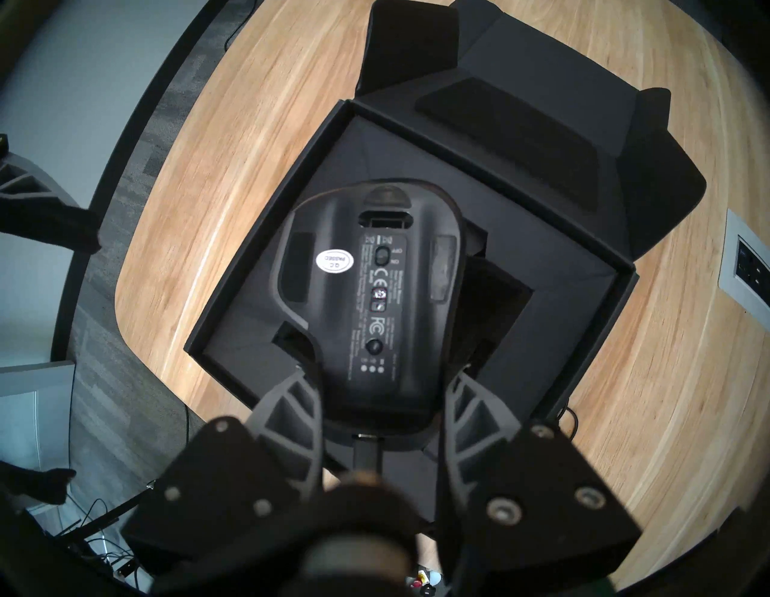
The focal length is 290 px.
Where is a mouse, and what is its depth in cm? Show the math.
Position in the image: (366, 292)
Endpoints: (364, 182), (369, 431)
Size in the image = √((369 − 364)² + (431 − 182)²) = 249 px
Physical size ≈ 9.7 cm
Distance from the camera = focal length × physical size / size in the image = 290 × 9.7 / 249 = 11.3 cm
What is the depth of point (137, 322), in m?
0.38
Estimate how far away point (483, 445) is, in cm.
7.4
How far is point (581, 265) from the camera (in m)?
0.17
